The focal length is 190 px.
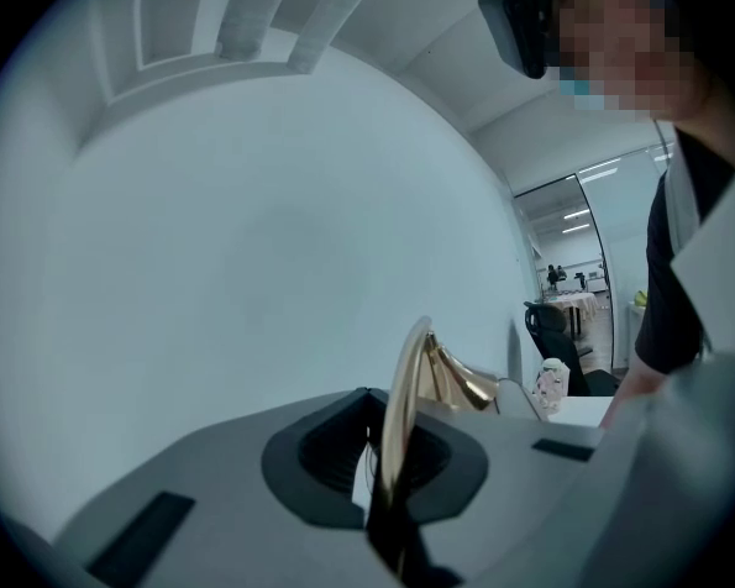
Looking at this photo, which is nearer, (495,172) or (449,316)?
(449,316)

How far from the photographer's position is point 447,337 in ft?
1.68

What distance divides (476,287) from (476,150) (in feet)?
5.49

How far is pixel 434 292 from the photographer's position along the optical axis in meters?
0.51

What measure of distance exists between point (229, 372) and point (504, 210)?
2152 millimetres

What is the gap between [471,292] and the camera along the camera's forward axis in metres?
0.65

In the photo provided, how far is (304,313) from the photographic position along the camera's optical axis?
0.950 feet

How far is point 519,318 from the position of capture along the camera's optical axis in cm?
112.0

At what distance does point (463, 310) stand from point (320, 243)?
51.5 cm

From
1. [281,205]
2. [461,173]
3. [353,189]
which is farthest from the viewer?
[461,173]

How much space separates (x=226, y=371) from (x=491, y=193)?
1.85m

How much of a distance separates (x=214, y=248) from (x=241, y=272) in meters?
0.06

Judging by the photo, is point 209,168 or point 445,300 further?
point 445,300

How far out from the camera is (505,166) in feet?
6.26

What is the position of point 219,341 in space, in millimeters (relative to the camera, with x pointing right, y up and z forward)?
(-202, -65, 210)

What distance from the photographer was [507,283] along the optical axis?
1015 mm

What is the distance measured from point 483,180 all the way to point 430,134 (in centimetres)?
72.5

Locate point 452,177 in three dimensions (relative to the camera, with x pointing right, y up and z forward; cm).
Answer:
(41.9, 57.4, 78.5)

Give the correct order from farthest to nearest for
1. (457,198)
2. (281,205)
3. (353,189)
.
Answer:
(457,198), (353,189), (281,205)

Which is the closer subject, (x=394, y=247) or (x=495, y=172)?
(x=394, y=247)

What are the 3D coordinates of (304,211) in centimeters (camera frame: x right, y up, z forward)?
(-11.5, 15.2, 31.6)

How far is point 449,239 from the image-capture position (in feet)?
2.03

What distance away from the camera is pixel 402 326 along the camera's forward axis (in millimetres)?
410
